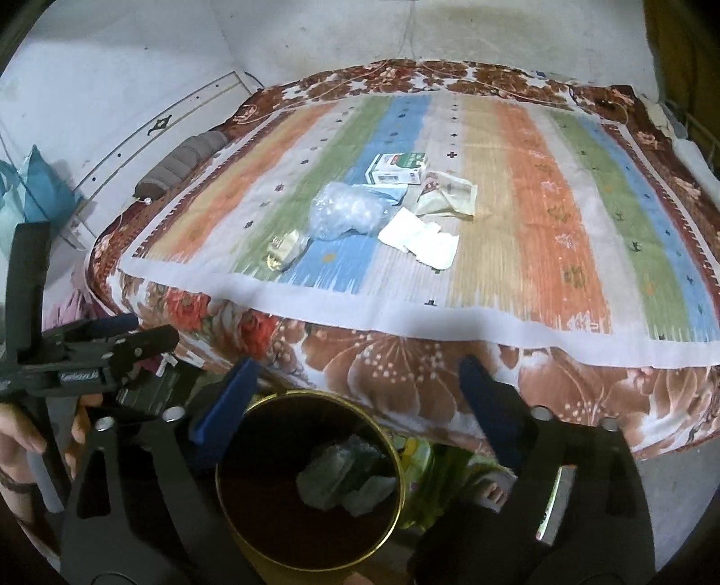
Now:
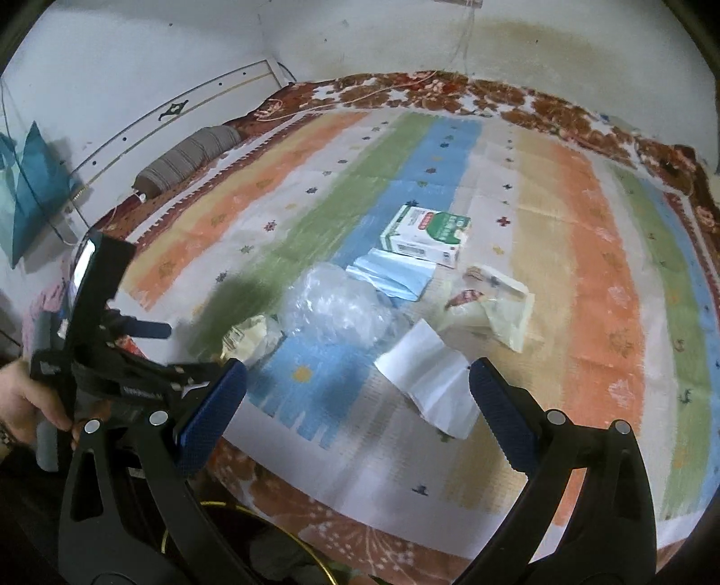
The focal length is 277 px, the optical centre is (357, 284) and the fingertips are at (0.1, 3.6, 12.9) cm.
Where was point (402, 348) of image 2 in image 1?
[394, 225]
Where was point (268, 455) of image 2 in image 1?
[314, 312]
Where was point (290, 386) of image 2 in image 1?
[321, 266]
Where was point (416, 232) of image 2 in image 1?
[389, 166]
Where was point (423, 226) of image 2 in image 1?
[393, 162]
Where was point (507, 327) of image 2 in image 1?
[461, 204]
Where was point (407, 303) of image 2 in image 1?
[392, 207]
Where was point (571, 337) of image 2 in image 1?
[515, 211]
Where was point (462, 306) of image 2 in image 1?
[428, 194]
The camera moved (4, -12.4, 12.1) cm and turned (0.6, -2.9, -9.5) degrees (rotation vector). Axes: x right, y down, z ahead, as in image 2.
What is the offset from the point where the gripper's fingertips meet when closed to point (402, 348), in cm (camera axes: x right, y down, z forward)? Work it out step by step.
Same point in image 1: (394, 225)
Lens distortion: small
With the camera's turn undone = (394, 225) rotated by (-0.6, 2.9, 9.5) degrees = (417, 236)
Parallax in y = 236 - 348 = -112 px
Pixels from centre = 236 - 284 = -48 px
Depth = (focal length * move down - pixels from centre * move ahead) / parallax = (277 * (-12.4) - (-48) * 12.1) / (-112) = (-3434.8 - (-580.8)) / (-112) = -2854 / (-112) = 25.5 cm
Right of the camera ≈ 4.2 cm
Down from the camera ≈ 6.0 cm
From the fingertips = (right, down, depth) - fingertips = (4.2, 6.0, 25.5) - (0.1, 3.6, 12.9) = (4.1, 2.4, 12.6) cm
Would closing now pinch that exact spot? no
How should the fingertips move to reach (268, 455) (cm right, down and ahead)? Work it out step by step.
Same point in image 1: (314, 312)
Lens distortion: too large to triangulate
Estimated depth ≈ 20.4 cm
Right of the camera ≈ -8.0 cm
Down from the camera ≈ 15.3 cm
From the fingertips = (right, down, depth) - fingertips = (-8.0, 15.3, 20.4) - (0.1, 3.6, 12.9) = (-8.1, 11.7, 7.5) cm
Would closing now pinch that exact spot? no
